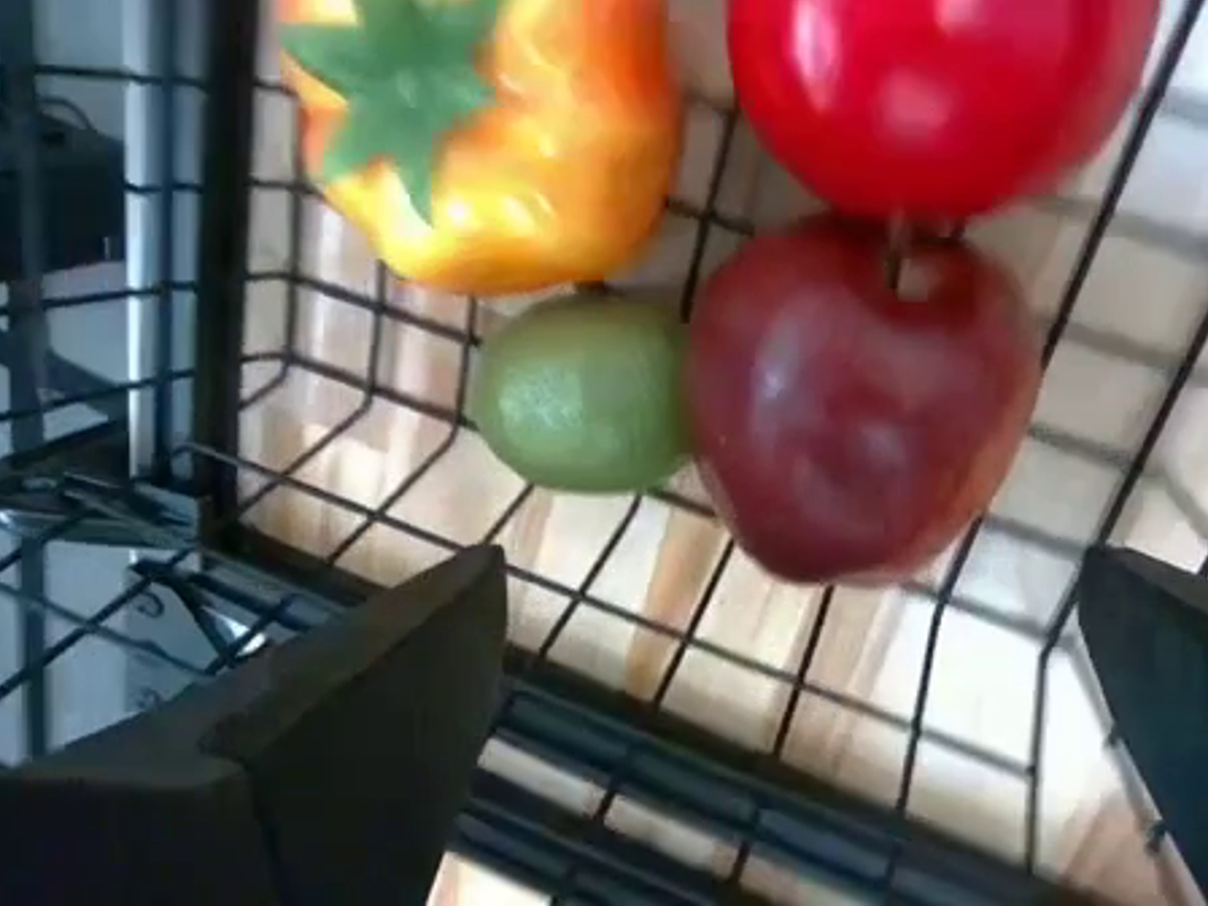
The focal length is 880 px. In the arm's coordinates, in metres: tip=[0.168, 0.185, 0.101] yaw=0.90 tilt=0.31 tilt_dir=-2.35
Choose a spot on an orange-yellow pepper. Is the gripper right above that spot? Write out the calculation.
Orange-yellow pepper: pixel (481, 74)
Spot straight below the gripper: (860, 457)
Error right in the image ≈ -0.065 m
Error up in the image ≈ 0.064 m
Image right, in the arm's axes = (cos(yaw), sin(yaw)) = (cos(0.90), sin(0.90)) = (0.622, 0.783)
Image up, in the arm's axes = (-sin(yaw), cos(yaw)) = (-0.783, 0.622)
Move = error right * image right + error up * image up = -0.065 * (0.622, 0.783) + 0.064 * (-0.783, 0.622) = (-0.091, -0.011) m
Target = tip + move = (0.168, 0.185) + (-0.091, -0.011) = (0.077, 0.174) m
Distance to move = sqrt((-0.091)^2 + (-0.011)^2) = 0.092 m
Lined up (within 0.02 m)? 0.092 >= 0.02, so no
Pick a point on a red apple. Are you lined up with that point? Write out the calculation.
Red apple: pixel (864, 381)
Spot straight below the gripper: (860, 457)
Error right in the image ≈ 0.000 m
Error up in the image ≈ 0.013 m
Image right, in the arm's axes = (cos(yaw), sin(yaw)) = (cos(0.90), sin(0.90)) = (0.622, 0.783)
Image up, in the arm's axes = (-sin(yaw), cos(yaw)) = (-0.783, 0.622)
Move = error right * image right + error up * image up = 0.000 * (0.622, 0.783) + 0.013 * (-0.783, 0.622) = (-0.010, 0.008) m
Target = tip + move = (0.168, 0.185) + (-0.010, 0.008) = (0.158, 0.193) m
Distance to move = sqrt((-0.010)^2 + 0.008^2) = 0.013 m
Lined up (within 0.02 m)? 0.013 < 0.02, so yes
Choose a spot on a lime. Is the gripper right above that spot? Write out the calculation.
Lime: pixel (578, 384)
Spot straight below the gripper: (860, 457)
Error right in the image ≈ -0.062 m
Error up in the image ≈ 0.004 m
Image right, in the arm's axes = (cos(yaw), sin(yaw)) = (cos(0.90), sin(0.90)) = (0.622, 0.783)
Image up, in the arm's axes = (-sin(yaw), cos(yaw)) = (-0.783, 0.622)
Move = error right * image right + error up * image up = -0.062 * (0.622, 0.783) + 0.004 * (-0.783, 0.622) = (-0.042, -0.046) m
Target = tip + move = (0.168, 0.185) + (-0.042, -0.046) = (0.126, 0.139) m
Distance to move = sqrt((-0.042)^2 + (-0.046)^2) = 0.062 m
Lined up (within 0.02 m)? 0.062 >= 0.02, so no
